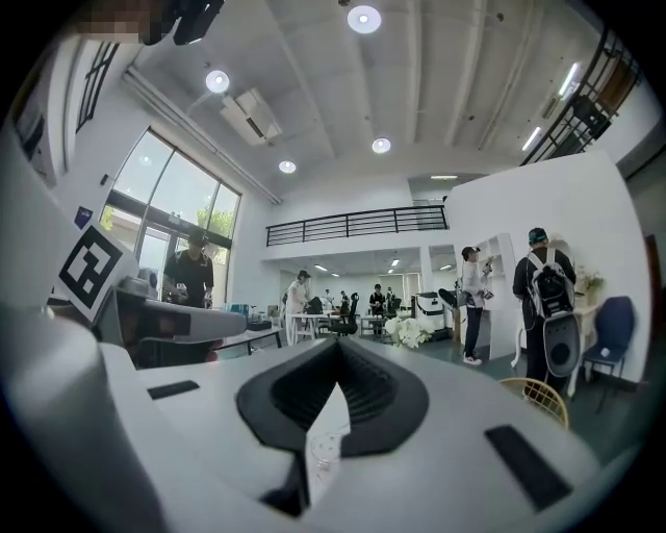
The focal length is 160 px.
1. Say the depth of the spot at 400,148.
15.6 ft
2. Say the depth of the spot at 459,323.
8.3 ft
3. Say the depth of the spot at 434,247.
13.0 ft
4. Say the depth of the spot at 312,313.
9.6 ft
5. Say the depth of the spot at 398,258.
17.2 ft
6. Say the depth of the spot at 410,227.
14.2 ft
